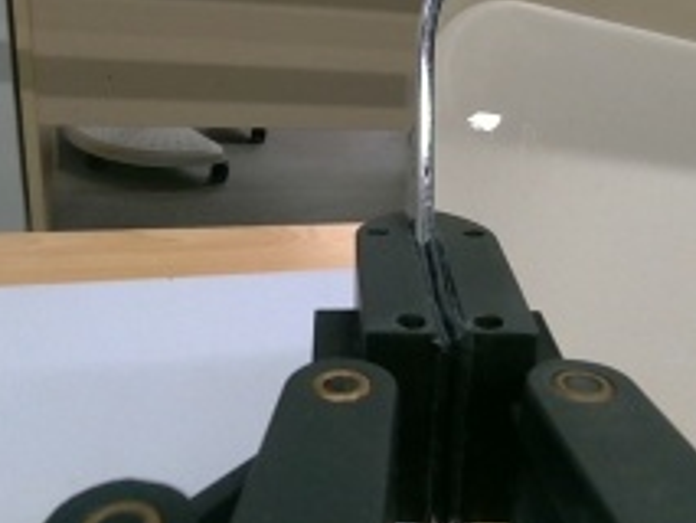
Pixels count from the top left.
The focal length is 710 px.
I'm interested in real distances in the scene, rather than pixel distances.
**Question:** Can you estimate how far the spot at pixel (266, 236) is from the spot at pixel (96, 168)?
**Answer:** Approximately 157.1 cm.

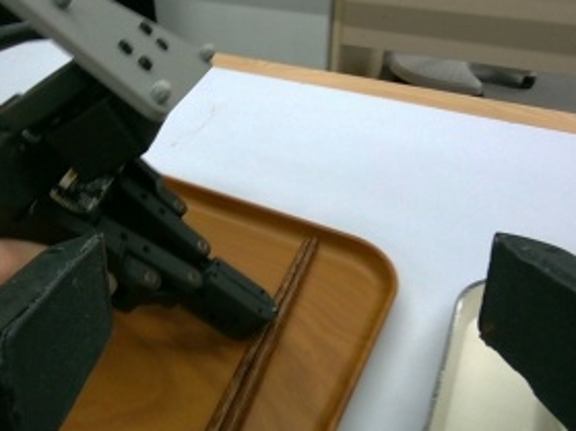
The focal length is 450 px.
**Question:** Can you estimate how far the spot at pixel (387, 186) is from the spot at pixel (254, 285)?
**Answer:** Approximately 15.1 cm.

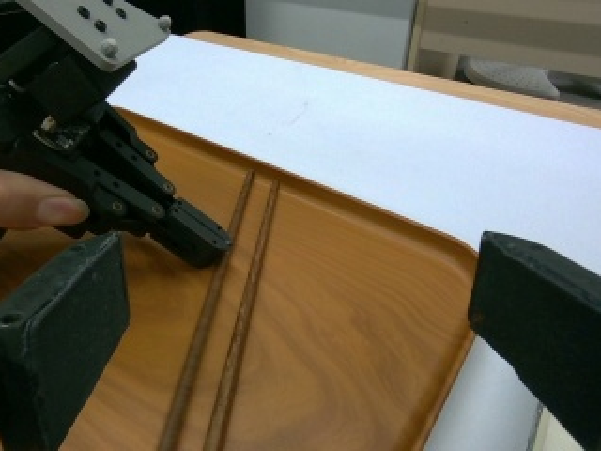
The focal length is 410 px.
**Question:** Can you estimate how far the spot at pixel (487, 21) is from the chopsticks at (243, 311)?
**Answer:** Approximately 138.6 cm.

